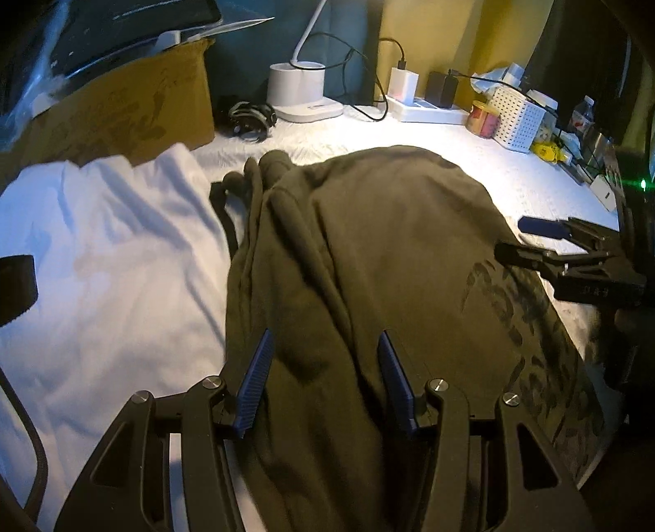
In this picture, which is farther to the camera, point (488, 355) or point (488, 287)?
point (488, 287)

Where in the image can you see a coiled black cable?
(250, 116)

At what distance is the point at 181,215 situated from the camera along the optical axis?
150 millimetres

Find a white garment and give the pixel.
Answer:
(105, 254)

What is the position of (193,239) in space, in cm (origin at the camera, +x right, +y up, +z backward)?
(-8.5, 1.7, -14.5)

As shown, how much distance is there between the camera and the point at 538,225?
0.608 feet

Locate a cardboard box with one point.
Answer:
(122, 110)

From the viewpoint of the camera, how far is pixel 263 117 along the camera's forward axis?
0.828 ft

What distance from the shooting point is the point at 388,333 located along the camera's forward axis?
4.20 inches

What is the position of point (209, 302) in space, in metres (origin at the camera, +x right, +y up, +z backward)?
(-0.063, -0.019, -0.124)

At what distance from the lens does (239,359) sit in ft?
0.290

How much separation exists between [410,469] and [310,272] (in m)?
0.112

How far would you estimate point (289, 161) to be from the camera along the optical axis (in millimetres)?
190

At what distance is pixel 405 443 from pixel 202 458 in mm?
87

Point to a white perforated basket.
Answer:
(520, 118)

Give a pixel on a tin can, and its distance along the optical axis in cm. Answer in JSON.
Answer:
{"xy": [483, 118], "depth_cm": 34.0}

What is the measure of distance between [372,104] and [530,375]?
444 mm

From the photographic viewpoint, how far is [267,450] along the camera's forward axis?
0.087m

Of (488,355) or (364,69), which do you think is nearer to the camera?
(488,355)

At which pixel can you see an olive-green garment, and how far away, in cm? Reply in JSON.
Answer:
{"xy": [369, 262], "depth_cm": 14.7}

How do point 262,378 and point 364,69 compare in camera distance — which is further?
point 364,69

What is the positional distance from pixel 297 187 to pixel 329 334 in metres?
0.096

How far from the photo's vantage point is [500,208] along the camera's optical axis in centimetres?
23.6
